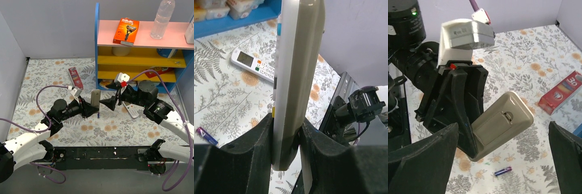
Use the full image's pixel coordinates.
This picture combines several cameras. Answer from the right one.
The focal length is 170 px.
[request] The red box @ (x=563, y=92): left or right of the hand?
[reply] The answer is right.
[request] How far ahead of your fingertips is the red box @ (x=563, y=92), counting only the way the gripper faces (inches)?
[reply] Around 11.6 inches to go.
